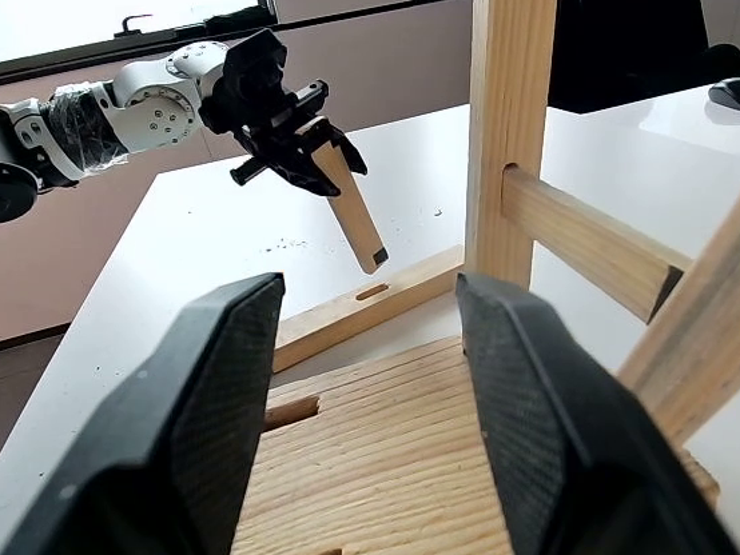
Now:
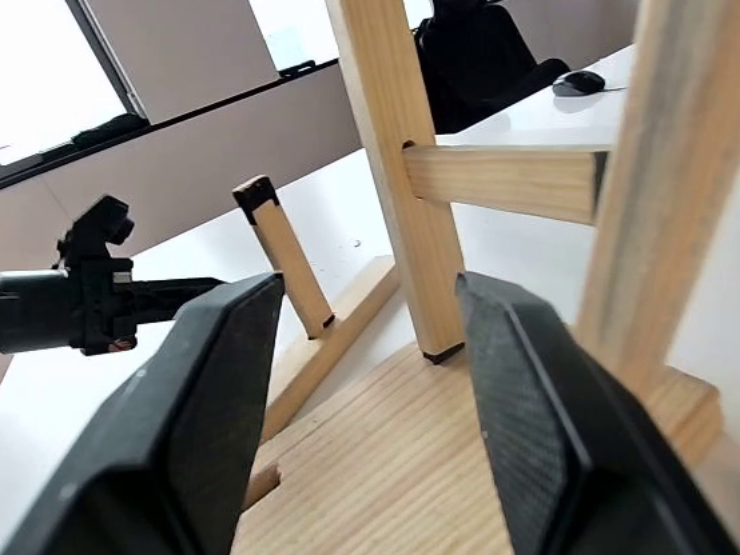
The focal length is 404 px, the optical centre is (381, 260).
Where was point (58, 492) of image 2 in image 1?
on the gripper
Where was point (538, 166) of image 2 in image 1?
[624, 248]
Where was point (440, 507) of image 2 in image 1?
[435, 486]
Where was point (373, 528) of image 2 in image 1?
[378, 479]
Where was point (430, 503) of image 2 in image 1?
[429, 479]
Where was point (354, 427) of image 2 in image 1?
[386, 391]
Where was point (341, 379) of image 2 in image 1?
[387, 341]
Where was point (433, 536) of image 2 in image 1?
[422, 506]
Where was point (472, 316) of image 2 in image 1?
on the gripper
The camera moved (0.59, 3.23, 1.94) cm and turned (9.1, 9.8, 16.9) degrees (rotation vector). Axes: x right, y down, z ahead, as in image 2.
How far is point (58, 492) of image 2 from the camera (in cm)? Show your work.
In image 1: it moves with the camera, so can't triangulate
Estimated depth: about 4.8 cm
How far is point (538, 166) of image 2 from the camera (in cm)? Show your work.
In image 1: (624, 248)
Lens distortion: small
Corrected for the turn = (624, 248) rotated by (-9.1, -9.8, -16.9) degrees = (534, 255)
Disparity in y = 255 - 166 = 89 px
Pixels from centre = 255 - 260 = -5 px
Depth = (focal length * move down - pixels from centre * move ahead) / disparity = (404 * 3.23 - (-5) * 1.94) / 89 = (1304.92 - (-9.7)) / 89 = 1314.62 / 89 = 14.8 cm
